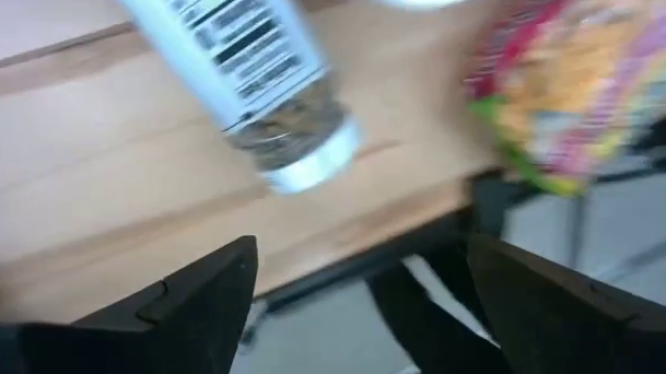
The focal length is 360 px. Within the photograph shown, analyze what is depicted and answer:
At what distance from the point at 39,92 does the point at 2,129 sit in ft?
0.066

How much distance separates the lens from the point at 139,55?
13.5cm

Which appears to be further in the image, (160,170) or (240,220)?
(240,220)

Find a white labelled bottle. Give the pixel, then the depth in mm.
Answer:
(247, 78), 108 mm

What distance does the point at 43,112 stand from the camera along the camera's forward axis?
13.3 centimetres

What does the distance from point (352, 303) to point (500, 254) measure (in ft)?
0.491

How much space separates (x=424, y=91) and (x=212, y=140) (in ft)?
0.343

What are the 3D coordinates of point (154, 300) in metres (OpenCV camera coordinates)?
(-0.033, 0.021, 0.065)

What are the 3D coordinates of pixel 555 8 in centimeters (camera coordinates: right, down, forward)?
(9.1, -7.3, 14.2)

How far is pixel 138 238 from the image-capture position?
0.164 metres

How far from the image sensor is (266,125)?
11.7 cm

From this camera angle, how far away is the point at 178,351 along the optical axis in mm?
62

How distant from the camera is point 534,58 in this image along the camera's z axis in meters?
0.147

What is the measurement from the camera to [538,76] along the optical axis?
0.149 meters

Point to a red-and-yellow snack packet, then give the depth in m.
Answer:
[576, 88], 0.152 m

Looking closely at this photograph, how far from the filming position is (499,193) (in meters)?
0.210

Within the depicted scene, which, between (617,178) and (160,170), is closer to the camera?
(160,170)

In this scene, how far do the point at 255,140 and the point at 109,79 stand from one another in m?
0.066

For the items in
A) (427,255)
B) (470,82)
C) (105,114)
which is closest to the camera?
(105,114)
